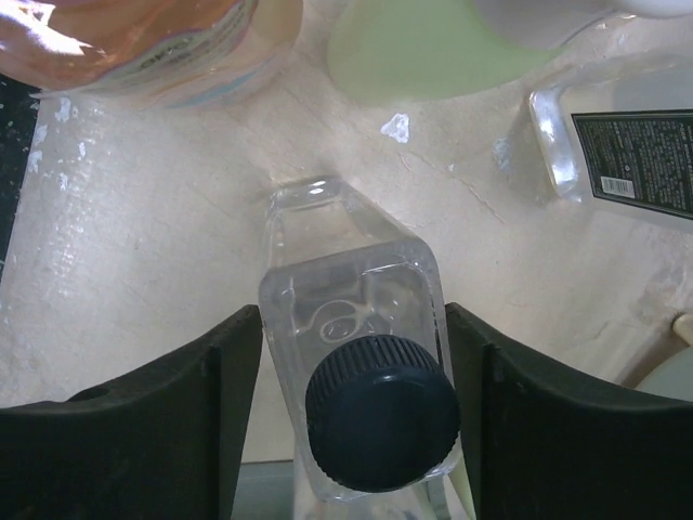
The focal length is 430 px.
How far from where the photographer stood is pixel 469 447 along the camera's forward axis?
0.12 meters

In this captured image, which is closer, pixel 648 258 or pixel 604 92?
pixel 604 92

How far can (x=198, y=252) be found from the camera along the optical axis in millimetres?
253

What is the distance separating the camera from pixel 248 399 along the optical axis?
5.12 inches

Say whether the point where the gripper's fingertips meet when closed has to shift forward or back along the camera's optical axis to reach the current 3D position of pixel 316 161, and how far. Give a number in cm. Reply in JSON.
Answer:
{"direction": "forward", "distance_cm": 9.8}

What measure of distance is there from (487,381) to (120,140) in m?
0.22

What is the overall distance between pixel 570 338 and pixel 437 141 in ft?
0.60

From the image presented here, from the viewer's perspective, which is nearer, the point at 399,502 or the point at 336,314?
the point at 336,314

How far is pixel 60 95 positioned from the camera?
0.710 feet

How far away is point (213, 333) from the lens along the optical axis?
4.59 inches

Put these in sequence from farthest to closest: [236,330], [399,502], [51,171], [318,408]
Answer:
1. [51,171]
2. [399,502]
3. [236,330]
4. [318,408]

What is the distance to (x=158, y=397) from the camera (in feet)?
0.24

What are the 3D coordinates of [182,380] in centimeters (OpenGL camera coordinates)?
(-3.4, -2.3, -8.4)

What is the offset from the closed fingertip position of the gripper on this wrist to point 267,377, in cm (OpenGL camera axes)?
(-5.7, -6.0, -13.7)

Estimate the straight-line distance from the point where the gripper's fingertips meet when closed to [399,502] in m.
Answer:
0.09

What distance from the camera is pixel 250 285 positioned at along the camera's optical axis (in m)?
0.27

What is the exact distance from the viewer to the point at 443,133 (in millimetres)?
255

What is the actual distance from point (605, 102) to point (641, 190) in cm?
4.5

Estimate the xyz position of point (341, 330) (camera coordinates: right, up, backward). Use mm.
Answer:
(-3, -15, -101)

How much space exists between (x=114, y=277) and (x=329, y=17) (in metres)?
0.19

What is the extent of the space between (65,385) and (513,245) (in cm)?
30.4

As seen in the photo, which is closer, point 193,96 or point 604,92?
point 193,96

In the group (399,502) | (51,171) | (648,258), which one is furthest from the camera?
(648,258)

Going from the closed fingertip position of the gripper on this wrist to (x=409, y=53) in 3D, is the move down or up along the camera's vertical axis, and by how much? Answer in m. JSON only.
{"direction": "up", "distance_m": 0.082}

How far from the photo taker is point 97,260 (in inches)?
9.63

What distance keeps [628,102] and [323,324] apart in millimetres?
173

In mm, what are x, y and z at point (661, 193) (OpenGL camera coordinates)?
(139, 33, -190)
